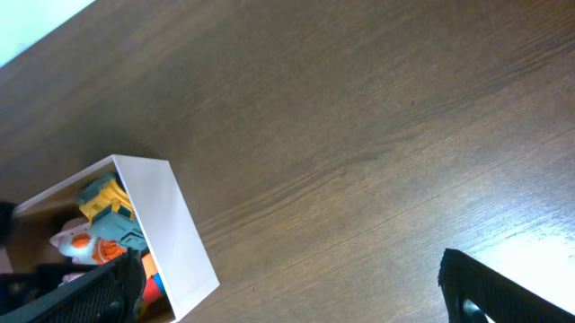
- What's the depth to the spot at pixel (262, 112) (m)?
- 0.392 meters from the camera.
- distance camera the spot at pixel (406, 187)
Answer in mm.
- Maybe 353 millimeters.
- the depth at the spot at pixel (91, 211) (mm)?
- 333 millimeters from the camera.
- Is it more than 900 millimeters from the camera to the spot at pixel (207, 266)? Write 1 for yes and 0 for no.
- 0
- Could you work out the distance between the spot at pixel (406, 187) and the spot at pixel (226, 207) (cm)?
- 23.0 centimeters
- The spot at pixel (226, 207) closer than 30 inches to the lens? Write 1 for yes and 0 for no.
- 1
